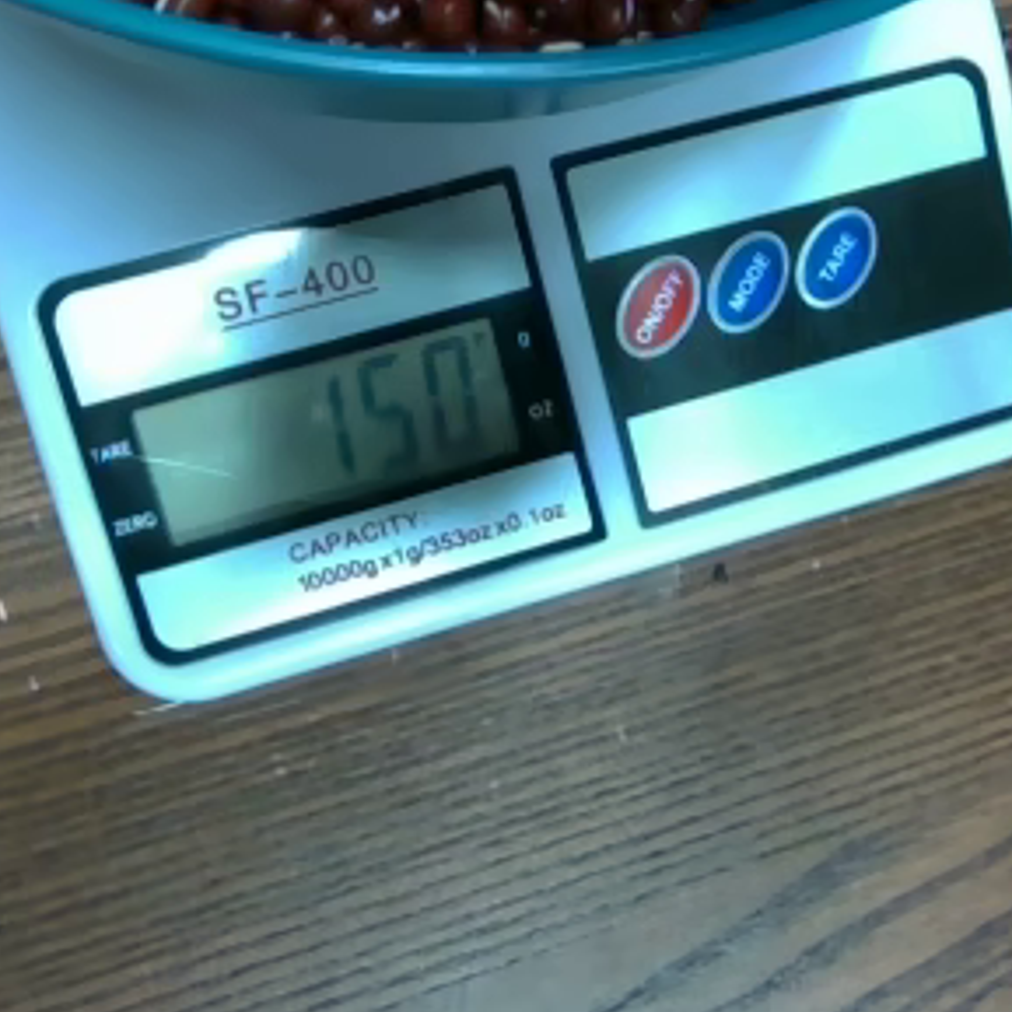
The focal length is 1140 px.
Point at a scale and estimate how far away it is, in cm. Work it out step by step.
Location: (449, 365)
Edges: (6, 344), (1007, 64)
Size in the image = √((1007 - 6)² + (344 - 64)²) = 1039 px
Physical size ≈ 15.1 cm
Depth = focal length × physical size / size in the image = 1140 × 15.1 / 1039 = 16.6 cm
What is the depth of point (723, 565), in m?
0.187
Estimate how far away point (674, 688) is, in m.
0.186
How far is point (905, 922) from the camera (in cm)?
19.1
